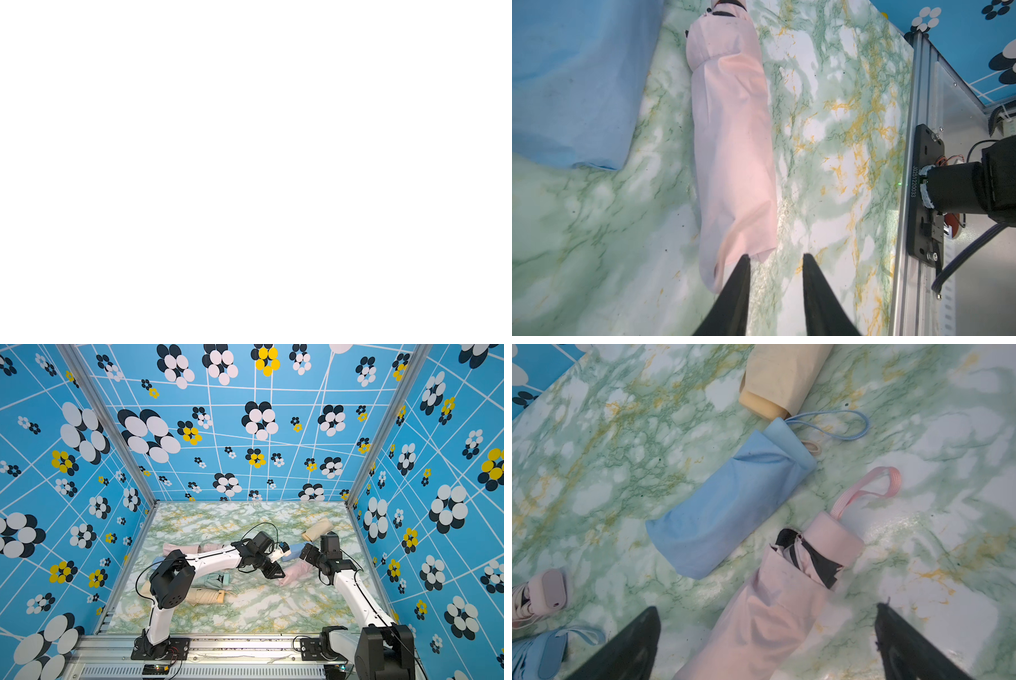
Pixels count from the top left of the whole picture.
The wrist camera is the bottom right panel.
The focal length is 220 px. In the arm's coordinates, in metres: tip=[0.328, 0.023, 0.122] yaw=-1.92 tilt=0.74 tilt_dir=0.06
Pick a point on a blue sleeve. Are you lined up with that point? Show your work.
Blue sleeve: at (731, 504)
Going straight down, the gripper lands at: (792, 591)
Gap right in the image ≈ -0.051 m
Gap up in the image ≈ 0.059 m
Image right, in the arm's axes = (cos(yaw), sin(yaw)) = (cos(-1.92), sin(-1.92)) = (-0.342, -0.940)
Image up, in the arm's axes = (-sin(yaw), cos(yaw)) = (0.940, -0.342)
Move = gap right × image right + gap up × image up = -0.051 × (-0.342, -0.940) + 0.059 × (0.940, -0.342) = (0.073, 0.028) m
Goal = tip + move = (0.328, 0.023) + (0.073, 0.028) = (0.401, 0.051) m
Length of the move = √(0.073² + 0.028²) = 0.078 m
Lined up (within 0.02 m)? 0.078 ≥ 0.02, so no
